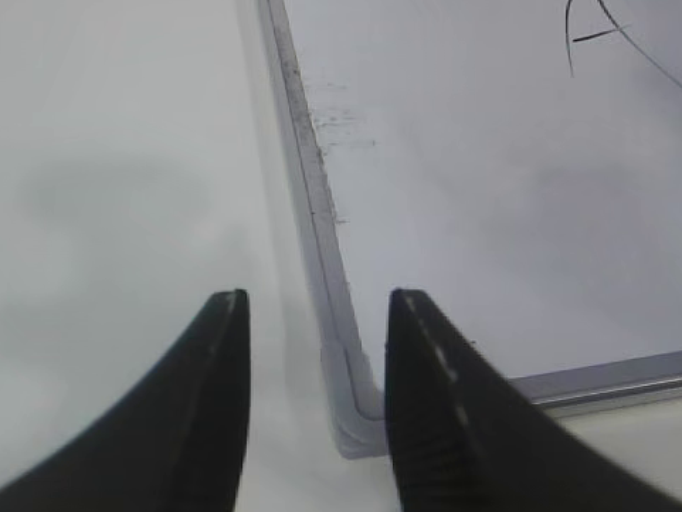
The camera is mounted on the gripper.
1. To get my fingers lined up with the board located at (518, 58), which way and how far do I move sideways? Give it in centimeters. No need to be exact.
right: 13 centimeters
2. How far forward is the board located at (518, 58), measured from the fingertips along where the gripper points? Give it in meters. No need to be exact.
about 0.33 meters
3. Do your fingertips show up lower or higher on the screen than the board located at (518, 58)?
lower
